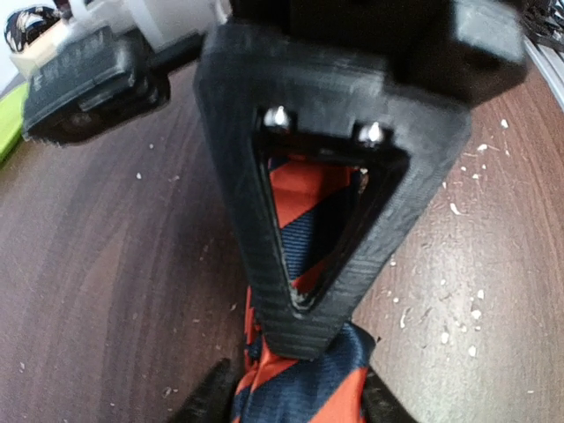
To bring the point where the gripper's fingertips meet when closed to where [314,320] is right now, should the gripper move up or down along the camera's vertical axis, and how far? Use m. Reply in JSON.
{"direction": "up", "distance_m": 0.026}

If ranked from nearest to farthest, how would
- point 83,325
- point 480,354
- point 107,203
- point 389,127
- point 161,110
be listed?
1. point 389,127
2. point 480,354
3. point 83,325
4. point 107,203
5. point 161,110

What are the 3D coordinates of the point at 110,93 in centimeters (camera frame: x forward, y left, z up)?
(7.4, 5.5, 3.9)

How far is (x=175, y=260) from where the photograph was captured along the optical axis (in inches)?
4.88

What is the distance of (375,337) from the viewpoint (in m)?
0.101

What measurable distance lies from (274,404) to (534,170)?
16.9 cm

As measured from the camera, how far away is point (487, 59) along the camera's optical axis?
39 mm

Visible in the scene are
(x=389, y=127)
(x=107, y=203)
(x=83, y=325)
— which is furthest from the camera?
(x=107, y=203)

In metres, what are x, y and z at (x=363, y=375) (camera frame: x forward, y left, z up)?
(0.075, -0.021, -0.044)

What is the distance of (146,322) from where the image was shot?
4.41 inches

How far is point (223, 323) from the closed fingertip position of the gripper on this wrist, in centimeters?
3.4

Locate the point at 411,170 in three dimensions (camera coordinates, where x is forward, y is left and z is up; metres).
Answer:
(0.063, -0.028, 0.011)

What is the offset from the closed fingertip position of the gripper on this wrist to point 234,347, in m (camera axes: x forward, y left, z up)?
(0.011, 0.022, 0.005)

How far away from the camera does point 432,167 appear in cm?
6.2

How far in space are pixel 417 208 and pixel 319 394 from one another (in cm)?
5.4

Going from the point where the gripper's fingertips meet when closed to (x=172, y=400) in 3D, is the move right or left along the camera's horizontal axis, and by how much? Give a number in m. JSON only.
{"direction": "left", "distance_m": 0.047}

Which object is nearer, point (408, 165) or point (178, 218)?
point (408, 165)

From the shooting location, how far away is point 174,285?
11.9 cm

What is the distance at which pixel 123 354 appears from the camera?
106 millimetres

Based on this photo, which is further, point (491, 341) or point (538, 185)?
point (538, 185)

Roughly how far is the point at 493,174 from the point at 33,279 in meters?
0.262

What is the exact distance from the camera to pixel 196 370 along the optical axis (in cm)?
10.1

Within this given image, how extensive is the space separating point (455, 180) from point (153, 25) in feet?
0.461

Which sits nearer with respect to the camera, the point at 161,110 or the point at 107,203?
the point at 107,203

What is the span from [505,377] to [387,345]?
54 mm

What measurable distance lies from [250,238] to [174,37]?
7.1 cm

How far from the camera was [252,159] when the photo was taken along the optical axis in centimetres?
6.5
